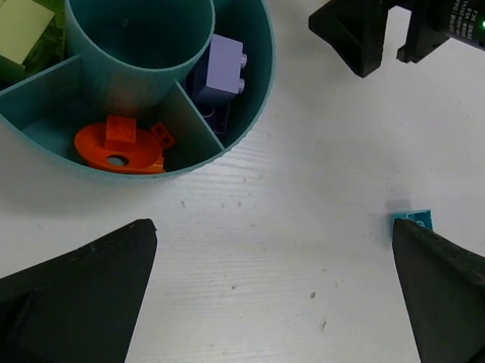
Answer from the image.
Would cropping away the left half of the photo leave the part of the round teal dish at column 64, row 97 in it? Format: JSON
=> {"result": "no"}
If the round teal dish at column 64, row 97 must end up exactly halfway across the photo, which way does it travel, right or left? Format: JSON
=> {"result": "right"}
